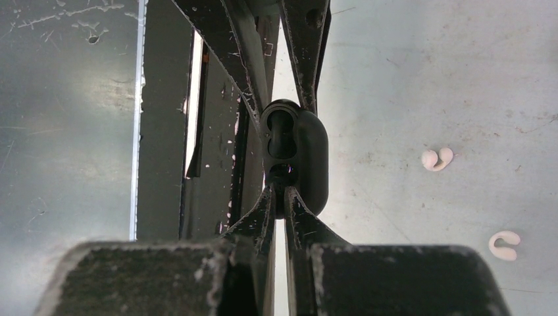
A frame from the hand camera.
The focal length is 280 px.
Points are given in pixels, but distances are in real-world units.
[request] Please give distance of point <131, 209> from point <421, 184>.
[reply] Around 332 mm, point to point.
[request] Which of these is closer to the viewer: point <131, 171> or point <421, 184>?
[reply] Point <421, 184> is nearer.
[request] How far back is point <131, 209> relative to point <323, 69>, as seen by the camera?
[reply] 59 mm farther.
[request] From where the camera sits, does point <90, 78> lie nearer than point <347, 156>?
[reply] no
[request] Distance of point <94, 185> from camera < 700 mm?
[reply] yes
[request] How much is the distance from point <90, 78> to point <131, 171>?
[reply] Somewhere around 122 mm.
